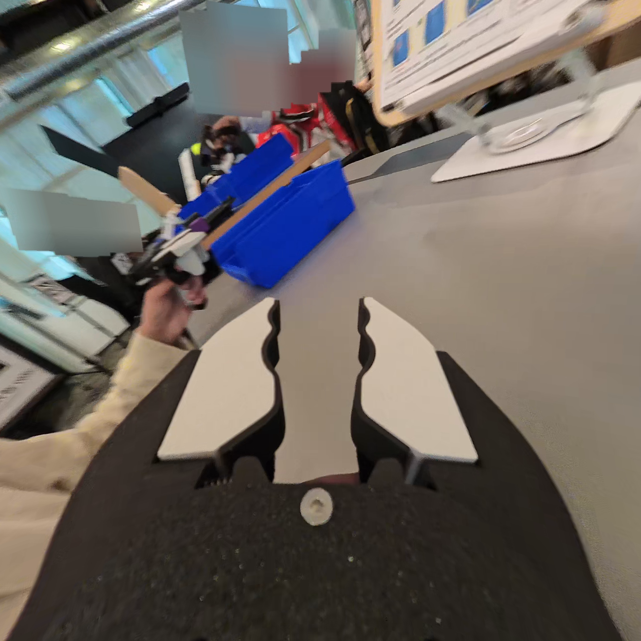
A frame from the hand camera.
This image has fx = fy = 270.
**Question:** Point (x=440, y=314) or point (x=195, y=171): which one is nearer the camera?
(1) point (x=195, y=171)
(2) point (x=440, y=314)
**Answer:** 2

**Question:** Tell me the distance from the viewpoint to point (x=615, y=518).
(1) 1 cm
(2) 3 cm
(3) 6 cm
(4) 12 cm
**Answer:** 4

**Question:** Which one is closer to the lens, point (x=483, y=321) or point (x=231, y=344), in this image?
(1) point (x=231, y=344)
(2) point (x=483, y=321)
**Answer:** 1

**Question:** Work out how far point (x=419, y=348) is from the camera's viewpoint.
(1) 5 cm
(2) 17 cm
(3) 9 cm
(4) 3 cm
**Answer:** 3

**Question:** how far away is point (x=58, y=33) from the camera in this shot
(1) 48 cm
(2) 312 cm
(3) 89 cm
(4) 167 cm
**Answer:** 2

